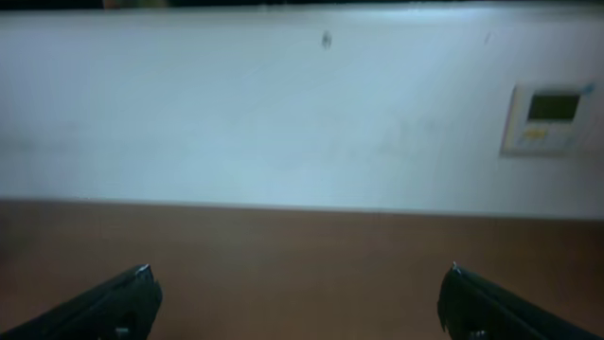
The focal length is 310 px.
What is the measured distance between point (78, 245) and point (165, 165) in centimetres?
21.7

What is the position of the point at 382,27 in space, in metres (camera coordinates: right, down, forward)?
(0.144, -0.252, 0.542)

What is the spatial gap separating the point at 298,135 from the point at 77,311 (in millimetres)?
562

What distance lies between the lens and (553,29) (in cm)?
52.0

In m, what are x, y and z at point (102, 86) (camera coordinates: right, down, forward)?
(-0.403, -0.169, 0.612)

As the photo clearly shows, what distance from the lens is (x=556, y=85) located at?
1.795 feet

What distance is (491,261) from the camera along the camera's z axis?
468 mm

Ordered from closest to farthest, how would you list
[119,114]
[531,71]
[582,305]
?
[582,305] → [531,71] → [119,114]

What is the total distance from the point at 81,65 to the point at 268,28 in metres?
0.384

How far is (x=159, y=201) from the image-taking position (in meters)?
0.680

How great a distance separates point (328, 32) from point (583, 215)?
62.1cm

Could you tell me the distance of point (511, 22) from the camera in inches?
20.54

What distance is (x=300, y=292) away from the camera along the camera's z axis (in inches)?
15.99

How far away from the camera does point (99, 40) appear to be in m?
0.585

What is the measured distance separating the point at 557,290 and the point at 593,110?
357 millimetres

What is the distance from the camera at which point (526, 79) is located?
54.8cm

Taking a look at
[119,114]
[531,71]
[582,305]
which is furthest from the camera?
[119,114]

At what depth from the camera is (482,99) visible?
56.7 centimetres

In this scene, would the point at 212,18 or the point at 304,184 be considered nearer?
the point at 212,18

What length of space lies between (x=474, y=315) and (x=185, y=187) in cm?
66.1

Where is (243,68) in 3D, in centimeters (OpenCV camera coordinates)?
(-11.1, -19.3, 58.3)

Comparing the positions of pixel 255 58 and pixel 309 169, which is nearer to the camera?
pixel 255 58

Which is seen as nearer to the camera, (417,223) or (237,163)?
(417,223)
